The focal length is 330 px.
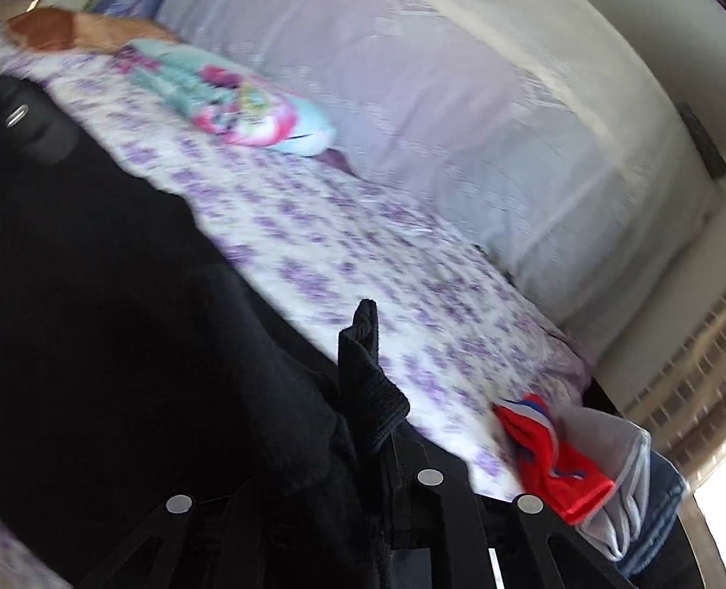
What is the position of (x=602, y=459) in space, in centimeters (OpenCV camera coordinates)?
(32.1, 20.5, 30.5)

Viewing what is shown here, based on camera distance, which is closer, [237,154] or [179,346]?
[179,346]

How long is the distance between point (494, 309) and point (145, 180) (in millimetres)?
730

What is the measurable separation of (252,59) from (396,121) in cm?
48.1

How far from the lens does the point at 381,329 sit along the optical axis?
38.9cm

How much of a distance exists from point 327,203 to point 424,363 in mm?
397

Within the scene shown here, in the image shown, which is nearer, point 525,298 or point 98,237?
point 98,237

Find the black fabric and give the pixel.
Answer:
(365,373)

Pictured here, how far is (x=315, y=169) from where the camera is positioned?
0.779 metres

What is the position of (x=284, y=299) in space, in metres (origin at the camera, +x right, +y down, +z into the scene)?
(-0.072, 0.004, 0.296)

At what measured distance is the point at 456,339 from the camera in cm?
58.5

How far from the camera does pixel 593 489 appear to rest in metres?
0.271

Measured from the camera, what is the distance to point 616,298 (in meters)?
0.799

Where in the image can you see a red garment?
[549, 458]

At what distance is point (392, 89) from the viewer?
2.465 feet

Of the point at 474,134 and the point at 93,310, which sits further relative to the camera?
the point at 474,134

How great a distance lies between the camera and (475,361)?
57.8cm

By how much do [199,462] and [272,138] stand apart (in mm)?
585

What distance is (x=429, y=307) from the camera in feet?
1.995
